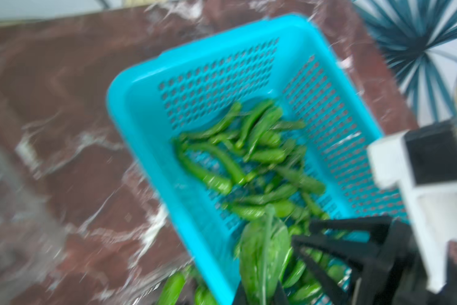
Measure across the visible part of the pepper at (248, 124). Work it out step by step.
True span ≈ 8.7 cm
Edge pixels: (234, 145), (267, 99)
Span in the image = √((267 − 234)² + (145 − 99)²) = 57 px
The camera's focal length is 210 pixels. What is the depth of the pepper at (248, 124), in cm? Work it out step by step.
Distance from the camera = focal length × true span / span in the image = 210 × 8.7 / 57 = 32.1 cm
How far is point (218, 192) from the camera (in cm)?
29.2
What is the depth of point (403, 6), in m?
0.456
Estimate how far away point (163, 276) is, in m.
0.258
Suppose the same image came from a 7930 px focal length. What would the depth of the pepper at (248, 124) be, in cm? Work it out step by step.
Distance from the camera = focal length × true span / span in the image = 7930 × 8.7 / 57 = 1210.4 cm
